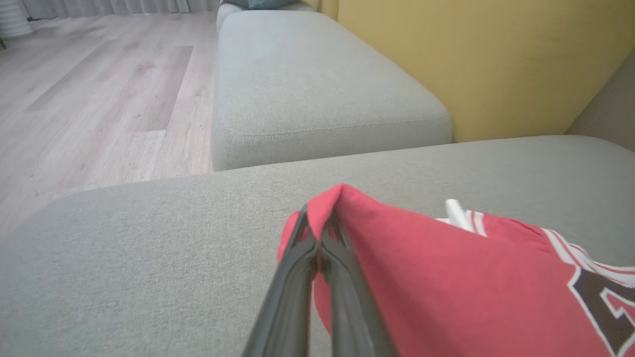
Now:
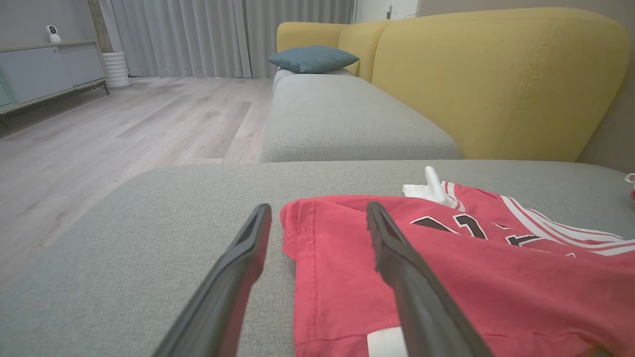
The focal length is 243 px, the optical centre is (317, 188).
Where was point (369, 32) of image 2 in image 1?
out of view
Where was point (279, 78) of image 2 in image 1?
[223, 16]
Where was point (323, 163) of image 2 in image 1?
[299, 176]
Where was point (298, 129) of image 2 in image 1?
[257, 107]
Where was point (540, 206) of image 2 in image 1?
[574, 230]
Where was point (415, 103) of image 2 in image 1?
[394, 53]
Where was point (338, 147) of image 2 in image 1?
[311, 131]
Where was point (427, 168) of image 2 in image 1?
[449, 201]
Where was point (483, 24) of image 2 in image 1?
out of view
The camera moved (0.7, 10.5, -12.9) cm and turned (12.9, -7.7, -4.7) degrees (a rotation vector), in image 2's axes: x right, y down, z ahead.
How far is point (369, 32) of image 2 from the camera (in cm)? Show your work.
In image 1: out of view, so can't triangulate
Depth: about 155.9 cm
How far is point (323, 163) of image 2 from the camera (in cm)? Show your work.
In image 1: (299, 176)
Lens distortion: small
Corrected for the turn = (299, 176) rotated by (-12.9, 7.7, 4.7) degrees = (331, 231)
Shift in y = 231 - 163 = 68 px
Pixels from centre = 231 - 188 = 43 px
Depth = (focal length * move down - pixels from centre * move ahead) / shift = (243 * 10.5 - 43 * (-12.9)) / 68 = (2551.5 - (-554.7)) / 68 = 3106.2 / 68 = 45.7 cm
